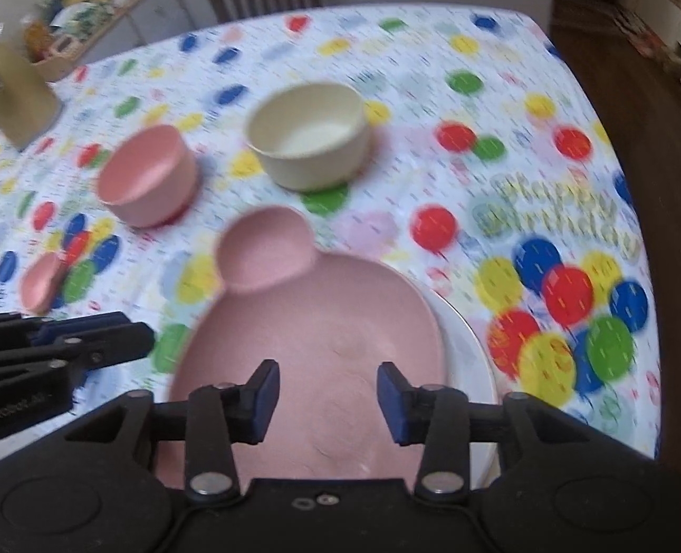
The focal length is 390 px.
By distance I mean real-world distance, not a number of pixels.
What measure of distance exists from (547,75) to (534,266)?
29.0 centimetres

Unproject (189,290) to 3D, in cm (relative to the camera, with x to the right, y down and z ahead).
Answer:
(-13.2, 1.2, 32.8)

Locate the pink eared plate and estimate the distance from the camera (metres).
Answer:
[316, 321], 0.265 metres

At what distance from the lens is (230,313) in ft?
0.823

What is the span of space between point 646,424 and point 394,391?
24.5 cm

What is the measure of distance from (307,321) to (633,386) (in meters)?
0.248

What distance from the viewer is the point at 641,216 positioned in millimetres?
1086

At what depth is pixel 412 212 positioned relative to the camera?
1.075 ft

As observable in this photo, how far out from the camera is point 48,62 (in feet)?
2.217

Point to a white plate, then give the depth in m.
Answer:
(469, 347), 0.233 m

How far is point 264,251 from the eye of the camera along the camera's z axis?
275mm

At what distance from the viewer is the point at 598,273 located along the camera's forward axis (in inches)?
10.65

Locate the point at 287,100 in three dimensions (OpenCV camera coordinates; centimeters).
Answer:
(-5.2, -17.6, 36.5)

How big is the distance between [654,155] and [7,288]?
79.06 inches

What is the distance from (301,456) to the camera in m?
0.230

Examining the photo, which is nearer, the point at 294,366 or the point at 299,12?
the point at 294,366

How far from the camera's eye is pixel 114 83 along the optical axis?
1.922 feet

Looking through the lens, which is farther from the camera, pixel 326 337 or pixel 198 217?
pixel 198 217

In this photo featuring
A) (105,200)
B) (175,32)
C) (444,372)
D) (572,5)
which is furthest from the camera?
(572,5)
